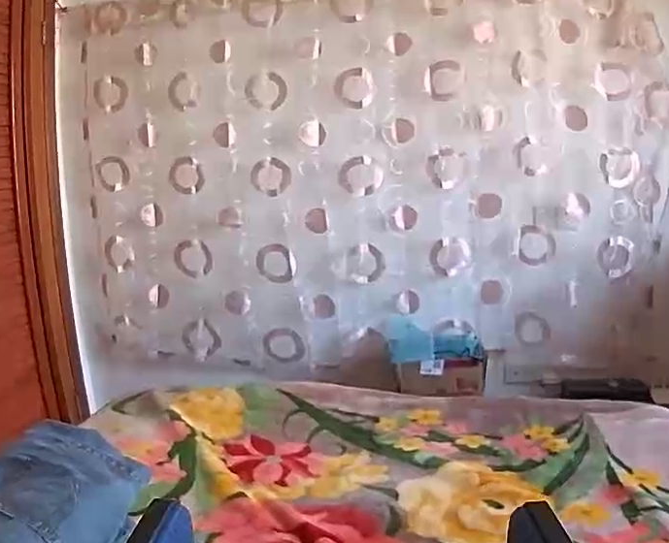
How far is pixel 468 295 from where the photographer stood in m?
2.120

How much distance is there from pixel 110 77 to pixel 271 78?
0.632 m

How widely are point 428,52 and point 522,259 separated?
801mm

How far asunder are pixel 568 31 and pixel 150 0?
151.9 centimetres

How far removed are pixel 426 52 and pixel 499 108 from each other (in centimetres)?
31.6

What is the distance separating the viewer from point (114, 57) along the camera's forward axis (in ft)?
6.941

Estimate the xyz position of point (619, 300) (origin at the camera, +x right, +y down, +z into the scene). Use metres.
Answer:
(1.037, 0.078, 2.033)

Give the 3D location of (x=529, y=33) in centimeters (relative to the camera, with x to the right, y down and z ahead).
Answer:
(67.0, -86.1, 194.6)

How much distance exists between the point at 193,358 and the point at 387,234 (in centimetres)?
88.3

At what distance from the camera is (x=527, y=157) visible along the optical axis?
2021mm

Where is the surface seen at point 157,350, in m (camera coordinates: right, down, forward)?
(-0.698, 0.299, 2.303)

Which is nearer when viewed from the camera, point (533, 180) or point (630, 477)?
point (630, 477)

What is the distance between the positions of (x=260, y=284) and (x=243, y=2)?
1.053m

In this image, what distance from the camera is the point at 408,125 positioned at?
6.735 feet

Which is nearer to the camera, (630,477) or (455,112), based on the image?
(630,477)

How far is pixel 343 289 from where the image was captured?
216.9 centimetres

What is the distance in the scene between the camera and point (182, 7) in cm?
206.3

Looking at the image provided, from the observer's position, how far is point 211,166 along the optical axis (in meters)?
2.150

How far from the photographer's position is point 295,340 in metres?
2.222

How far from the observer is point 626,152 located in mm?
1957
